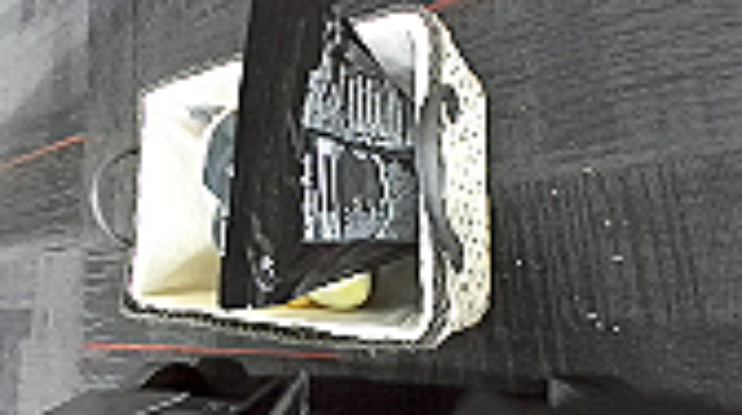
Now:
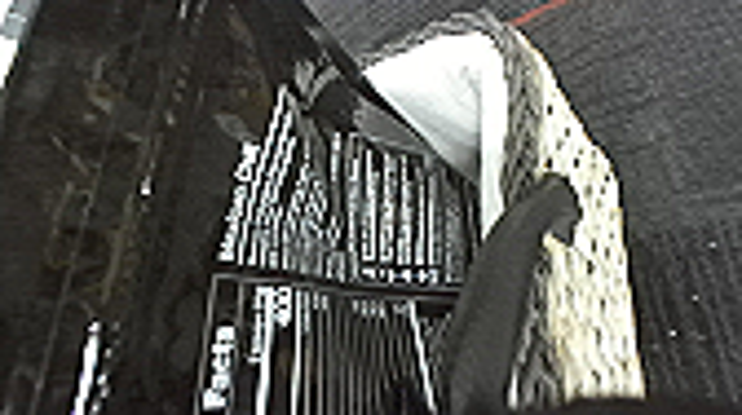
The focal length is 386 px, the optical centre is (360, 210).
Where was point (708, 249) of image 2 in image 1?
[551, 197]
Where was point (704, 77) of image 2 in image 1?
[565, 65]
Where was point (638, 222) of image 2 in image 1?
[505, 173]
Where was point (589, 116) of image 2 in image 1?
[482, 87]
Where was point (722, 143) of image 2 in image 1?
[570, 117]
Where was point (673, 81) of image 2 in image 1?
[544, 66]
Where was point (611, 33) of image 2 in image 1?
[507, 21]
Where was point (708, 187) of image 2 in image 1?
[557, 150]
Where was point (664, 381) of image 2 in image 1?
[507, 303]
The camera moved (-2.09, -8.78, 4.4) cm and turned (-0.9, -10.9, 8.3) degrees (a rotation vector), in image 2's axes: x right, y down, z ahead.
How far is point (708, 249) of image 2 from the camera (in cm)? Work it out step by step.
Match in image 1: (551, 197)
Lens distortion: small
Corrected for the turn = (551, 197) rotated by (0.9, 10.9, -8.3) degrees = (648, 152)
Shift in y = 152 − 249 = -97 px
Pixels from centre = 152 − 210 = -58 px
Depth = (focal length × move down − pixels from centre × move ahead) / shift = (386 × (-8.78) − (-58) × 4.4) / (-97) = (-3389.08 − (-255.2)) / (-97) = -3133.88 / (-97) = 32.3 cm
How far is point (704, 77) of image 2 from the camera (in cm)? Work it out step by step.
Match in image 1: (565, 65)
Lens distortion: small
Corrected for the turn = (565, 65) rotated by (0.9, 10.9, -8.3) degrees = (644, 1)
Shift in y = 1 − 77 = -76 px
Pixels from centre = 1 − 210 = -209 px
Depth = (focal length × move down − pixels from centre × move ahead) / shift = (386 × (-8.78) − (-209) × 4.4) / (-76) = (-3389.08 − (-919.6)) / (-76) = -2469.48 / (-76) = 32.5 cm
